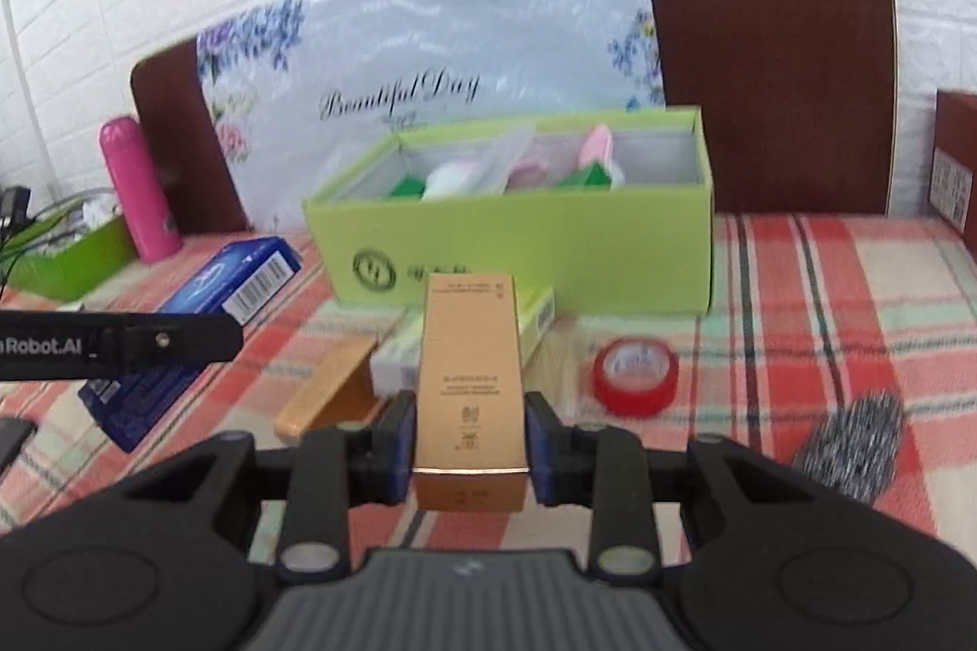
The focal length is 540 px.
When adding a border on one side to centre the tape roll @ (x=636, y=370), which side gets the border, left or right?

right

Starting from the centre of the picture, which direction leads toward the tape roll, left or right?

right

